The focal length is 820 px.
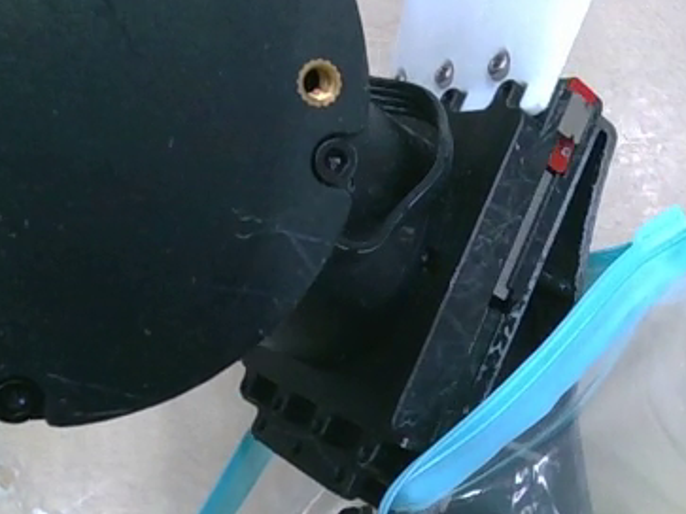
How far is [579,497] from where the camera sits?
21.5 centimetres

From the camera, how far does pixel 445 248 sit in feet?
0.529

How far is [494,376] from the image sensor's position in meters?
0.162

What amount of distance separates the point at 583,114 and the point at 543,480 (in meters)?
0.092

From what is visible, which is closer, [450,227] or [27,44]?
[27,44]

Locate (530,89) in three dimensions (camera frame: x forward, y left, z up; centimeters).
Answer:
(16.7, -3.8, 3.4)

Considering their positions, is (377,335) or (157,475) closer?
(377,335)

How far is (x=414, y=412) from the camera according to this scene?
0.154 meters

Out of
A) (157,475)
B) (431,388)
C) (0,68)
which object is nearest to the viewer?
(0,68)

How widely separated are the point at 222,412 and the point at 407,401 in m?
0.150

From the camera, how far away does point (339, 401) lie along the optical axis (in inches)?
6.62

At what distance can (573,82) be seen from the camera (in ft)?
0.554

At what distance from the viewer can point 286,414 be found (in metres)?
0.184

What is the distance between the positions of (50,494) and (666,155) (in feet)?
0.840

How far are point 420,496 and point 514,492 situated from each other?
58mm

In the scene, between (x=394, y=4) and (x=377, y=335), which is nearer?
(x=377, y=335)

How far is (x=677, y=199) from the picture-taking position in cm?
30.3

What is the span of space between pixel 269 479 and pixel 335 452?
0.120 metres

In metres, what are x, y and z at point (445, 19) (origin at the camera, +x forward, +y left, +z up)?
(0.196, -0.024, 0.055)

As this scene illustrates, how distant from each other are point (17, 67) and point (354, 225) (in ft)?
0.293

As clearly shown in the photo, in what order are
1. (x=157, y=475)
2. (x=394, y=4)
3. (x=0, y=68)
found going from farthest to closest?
1. (x=394, y=4)
2. (x=157, y=475)
3. (x=0, y=68)

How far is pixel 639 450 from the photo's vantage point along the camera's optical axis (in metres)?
0.271

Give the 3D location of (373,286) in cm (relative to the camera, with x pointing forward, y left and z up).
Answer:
(15.8, -0.6, -0.6)
